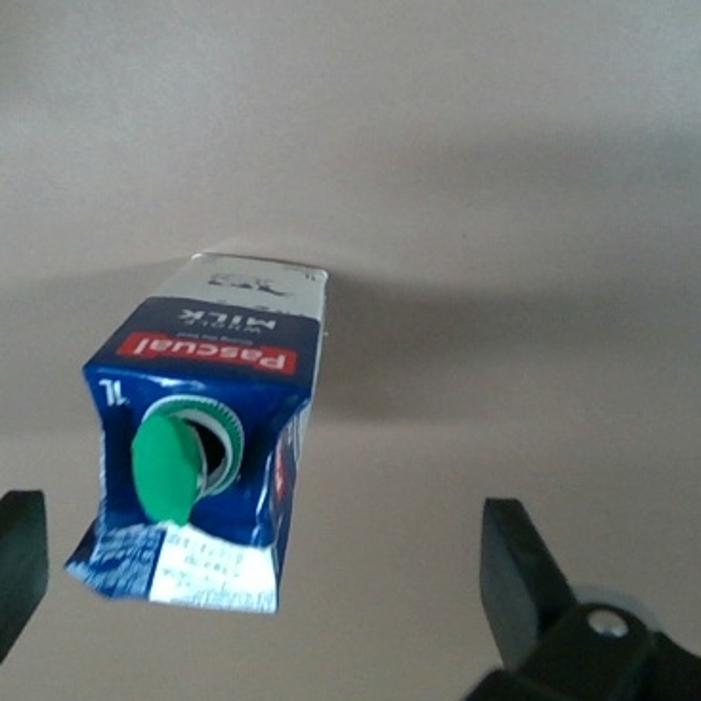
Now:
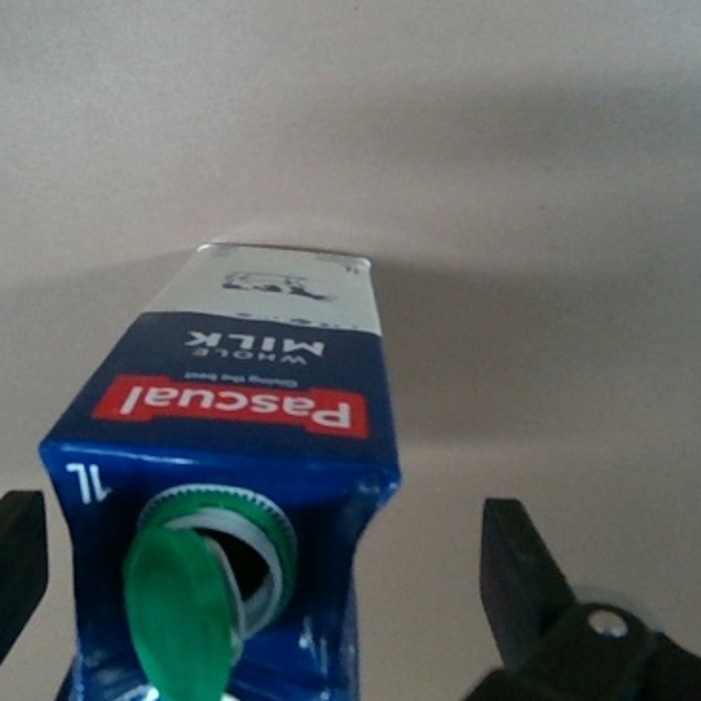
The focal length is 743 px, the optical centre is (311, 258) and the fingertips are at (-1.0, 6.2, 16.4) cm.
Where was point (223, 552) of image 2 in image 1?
[197, 433]
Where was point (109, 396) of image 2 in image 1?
[127, 343]
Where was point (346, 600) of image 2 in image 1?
[273, 473]
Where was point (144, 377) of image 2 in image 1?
[150, 333]
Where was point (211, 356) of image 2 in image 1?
[195, 324]
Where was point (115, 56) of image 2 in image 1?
[134, 103]
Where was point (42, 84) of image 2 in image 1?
[76, 123]
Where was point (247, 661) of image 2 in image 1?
[209, 510]
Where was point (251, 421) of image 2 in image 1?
[218, 361]
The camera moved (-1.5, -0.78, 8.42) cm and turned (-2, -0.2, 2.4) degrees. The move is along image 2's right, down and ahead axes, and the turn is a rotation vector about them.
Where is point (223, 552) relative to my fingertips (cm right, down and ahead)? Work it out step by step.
In image 1: (197, 433)
Lens distortion: small
With the camera's turn undone = (197, 433) rotated by (2, 0.2, -2.4) degrees = (207, 410)
Shift in y = 410 - 552 = -142 px
Pixels from centre = 410 - 258 = 152 px
Depth = (focal length · move down - pixels from centre · move ahead) / shift = (743 · (-0.78) - 152 · 8.42) / (-142) = (-579.54 - 1279.84) / (-142) = -1859.38 / (-142) = 13.1 cm
Right of the camera = (x - centre x) · depth / focal length = (223 - 311) · 13.1 / 743 = -1.6 cm
Down from the camera = (y - centre y) · depth / focal length = (552 - 258) · 13.1 / 743 = 5.2 cm
Offset = (right, down, depth) - fingertips = (-1.6, 5.2, 13.1) - (-1.0, 6.2, 16.4) = (-0.6, -1.0, -3.3) cm
Would closing now pinch that exact spot? maybe
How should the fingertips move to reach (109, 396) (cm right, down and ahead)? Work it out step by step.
In image 1: (127, 343)
Lens distortion: small
With the camera's turn undone = (127, 343) rotated by (2, 0.2, -2.4) degrees = (134, 324)
Shift in y = 324 - 396 = -72 px
Pixels from centre = 324 - 258 = 66 px
Depth = (focal length · move down - pixels from centre · move ahead) / shift = (743 · (-0.78) - 66 · 8.42) / (-72) = (-579.54 - 555.72) / (-72) = -1135.26 / (-72) = 15.8 cm
Right of the camera = (x - centre x) · depth / focal length = (109 - 311) · 15.8 / 743 = -4.3 cm
Down from the camera = (y - centre y) · depth / focal length = (396 - 258) · 15.8 / 743 = 2.9 cm
Offset = (right, down, depth) - fingertips = (-4.3, 2.9, 15.8) - (-1.0, 6.2, 16.4) = (-3.3, -3.3, -0.6) cm
Would closing now pinch that exact spot? no
